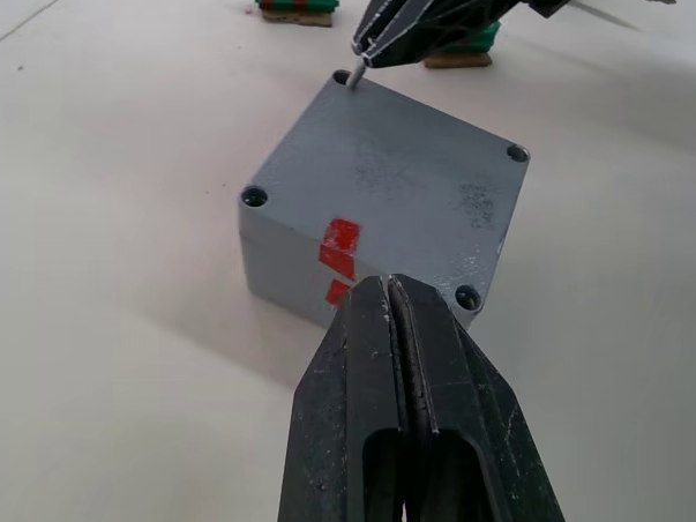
Please determine how far apart the surface at column 441, row 25 and the small screw near column 351, row 76 are. (Unit: inches) Return JSON.
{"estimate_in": 1.4}
From where this photo was taken, how far away is the small screw near column 351, row 76, in inches? Return JSON.
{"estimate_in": 6.3}
Report the depth value at the lid near column 394, row 174. (Unit: inches) Return JSON.
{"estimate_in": 5.7}
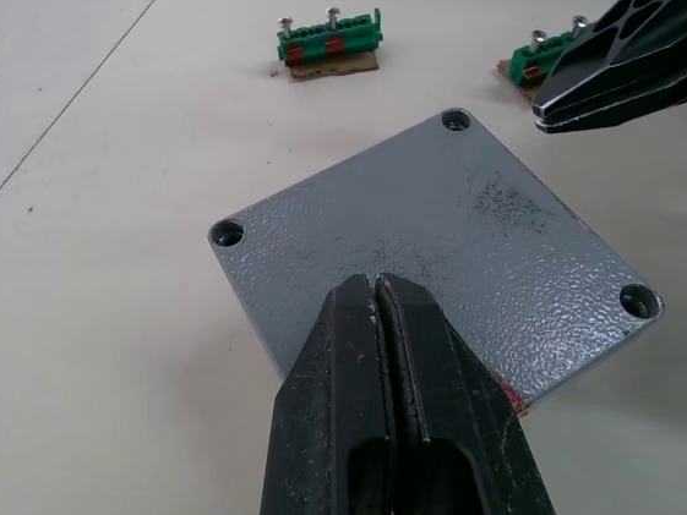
Please determine how far apart the surface at column 665, row 59 and the lid near column 448, row 235 are. (Unit: inches) Return JSON.
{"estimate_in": 2.5}
From where this photo was taken, how far away is the surface at column 522, row 78, in inches? Return JSON.
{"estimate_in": 7.8}
Report the depth value at the lid near column 448, row 235. (Unit: inches) Return JSON.
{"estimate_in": 4.5}
